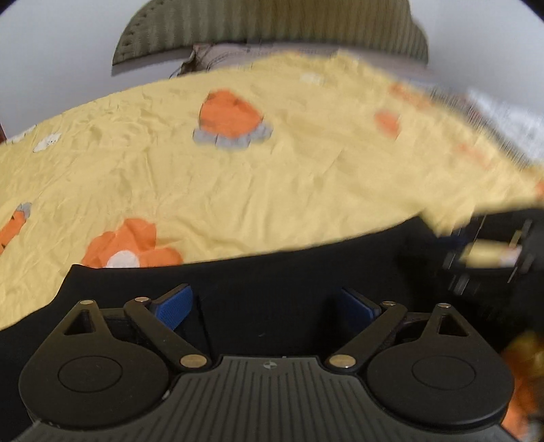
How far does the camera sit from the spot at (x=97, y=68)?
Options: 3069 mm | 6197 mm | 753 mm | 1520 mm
753 mm
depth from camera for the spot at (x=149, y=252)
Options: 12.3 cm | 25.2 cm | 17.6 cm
17.6 cm
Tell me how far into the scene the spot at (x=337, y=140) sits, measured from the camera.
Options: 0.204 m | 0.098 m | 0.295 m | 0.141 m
0.295 m
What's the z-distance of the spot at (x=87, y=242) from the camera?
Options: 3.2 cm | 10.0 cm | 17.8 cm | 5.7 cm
17.8 cm
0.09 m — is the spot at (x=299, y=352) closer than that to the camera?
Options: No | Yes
No
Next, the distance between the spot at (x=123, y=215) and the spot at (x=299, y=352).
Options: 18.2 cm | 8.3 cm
18.2 cm
